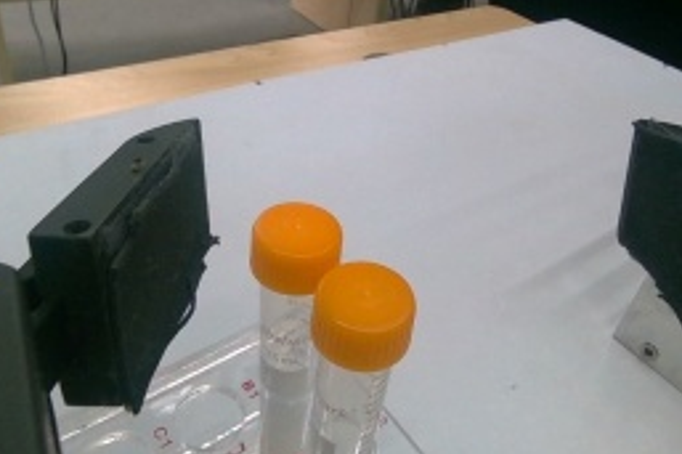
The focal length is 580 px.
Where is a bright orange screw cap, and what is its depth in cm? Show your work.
Pixel: (364, 306)
Endpoints: (363, 264), (363, 370)
Size in the image = 370 − 264 = 106 px
True size ≈ 2.1 cm
Distance = focal length × true size / size in the image = 580 × 2.1 / 106 = 11.5 cm
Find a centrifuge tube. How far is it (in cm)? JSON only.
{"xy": [298, 234], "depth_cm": 12.8}
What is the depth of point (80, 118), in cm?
40.1
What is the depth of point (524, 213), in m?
0.345
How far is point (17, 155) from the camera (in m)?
0.328
